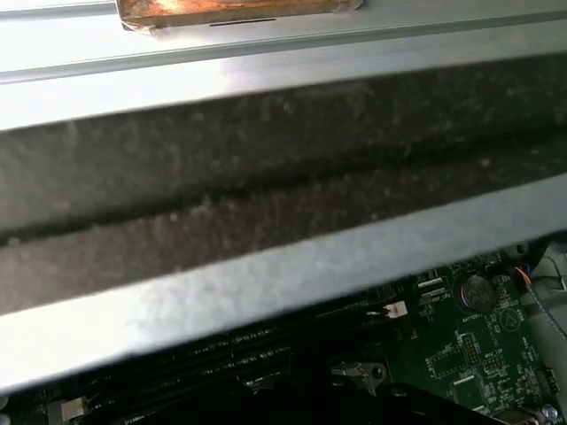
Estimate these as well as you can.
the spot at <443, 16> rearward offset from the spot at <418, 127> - 229 mm
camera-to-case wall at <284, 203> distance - 29 mm
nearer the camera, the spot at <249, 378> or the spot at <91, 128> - The spot at <91, 128>
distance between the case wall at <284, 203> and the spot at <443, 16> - 301 mm
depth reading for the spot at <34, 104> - 194 mm
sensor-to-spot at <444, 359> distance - 182 mm
